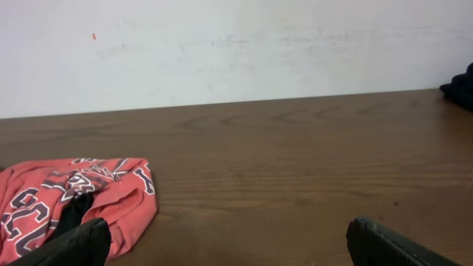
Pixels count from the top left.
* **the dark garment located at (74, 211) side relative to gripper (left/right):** left
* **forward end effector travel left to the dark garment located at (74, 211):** 14.6cm
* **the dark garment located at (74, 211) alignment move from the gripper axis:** 17.3cm to the left, 12.2cm down
